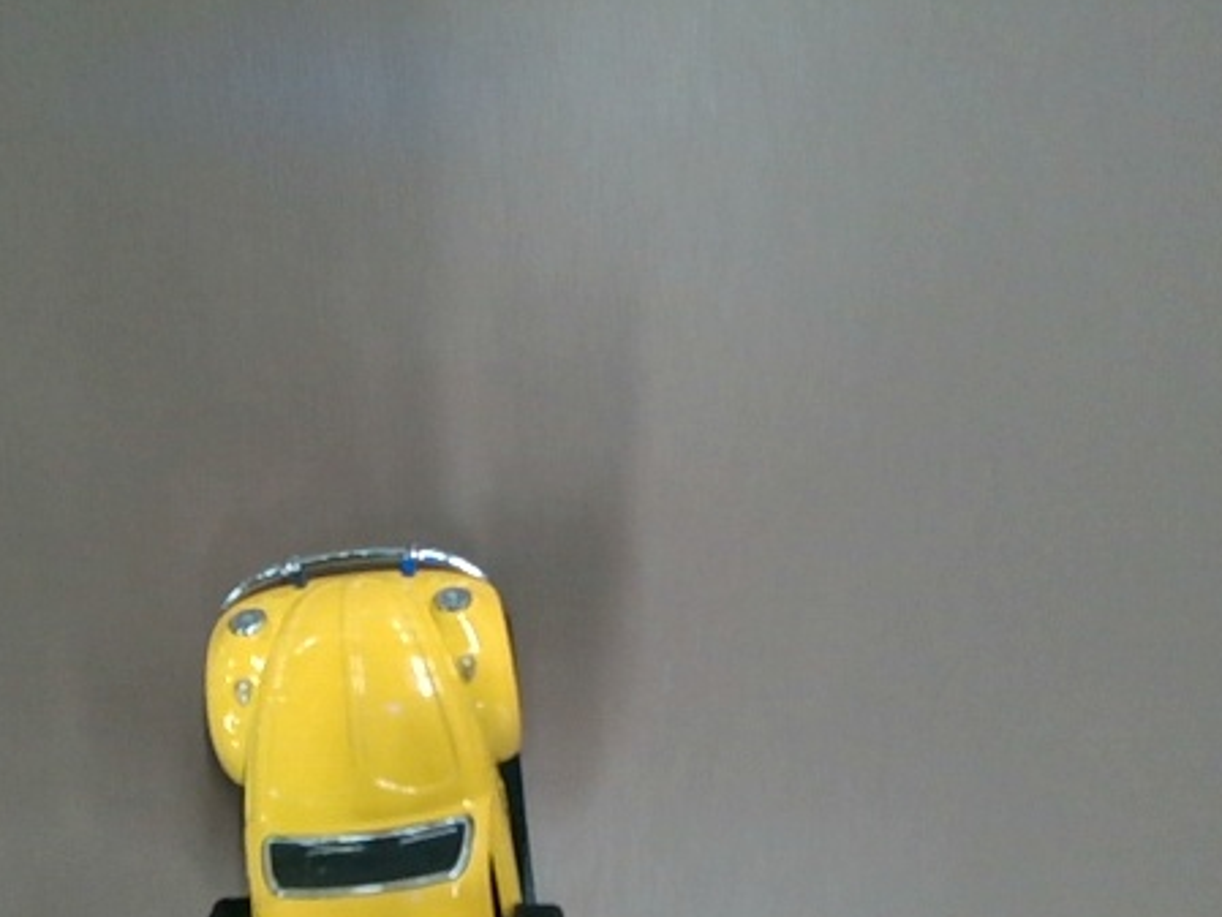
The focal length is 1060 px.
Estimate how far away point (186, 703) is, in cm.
17.3
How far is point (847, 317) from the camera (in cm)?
16.8
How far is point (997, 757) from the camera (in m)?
0.177
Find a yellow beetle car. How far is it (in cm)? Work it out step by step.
Location: (363, 678)
Opposite edges: (252, 896), (521, 882)
Span in the image = sqrt((521 - 252)^2 + (896 - 882)^2) = 269 px
Actual span ≈ 3.9 cm
Depth = focal length * actual span / span in the image = 1060 * 3.9 / 269 = 15.4 cm
